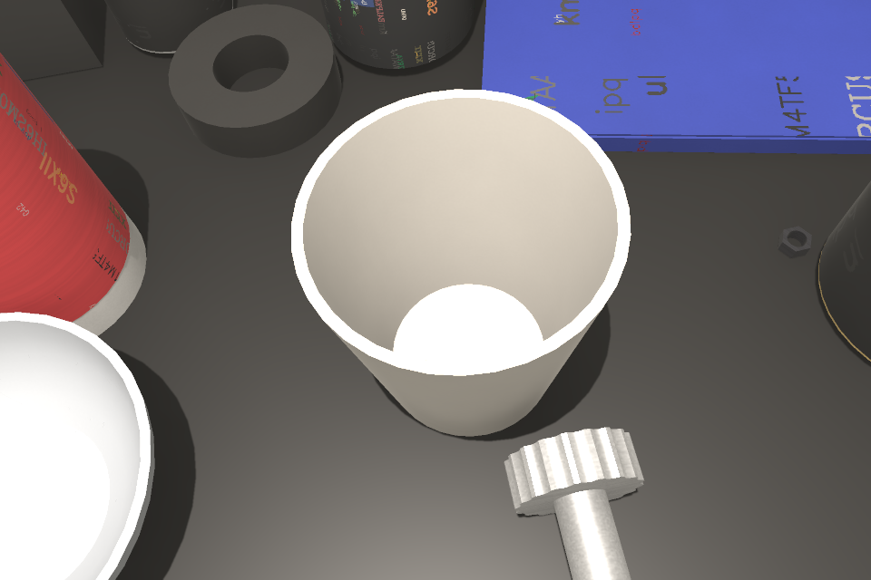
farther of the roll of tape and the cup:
the roll of tape
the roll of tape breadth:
66 millimeters
